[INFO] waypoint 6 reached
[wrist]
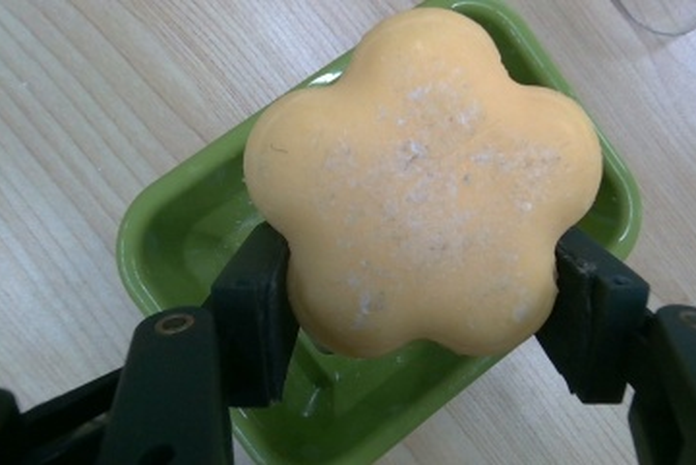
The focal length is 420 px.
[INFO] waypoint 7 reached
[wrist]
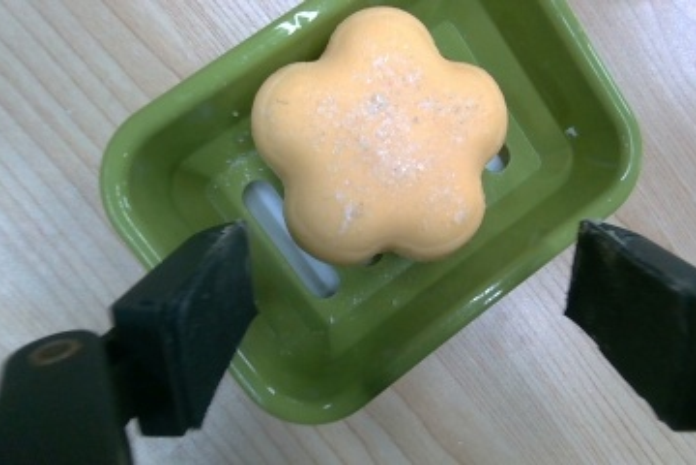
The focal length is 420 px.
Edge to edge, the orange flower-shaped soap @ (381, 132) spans 2 in.
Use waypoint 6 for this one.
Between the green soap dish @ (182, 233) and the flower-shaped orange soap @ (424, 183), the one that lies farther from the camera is the green soap dish.
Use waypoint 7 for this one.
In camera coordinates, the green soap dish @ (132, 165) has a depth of 4 in.
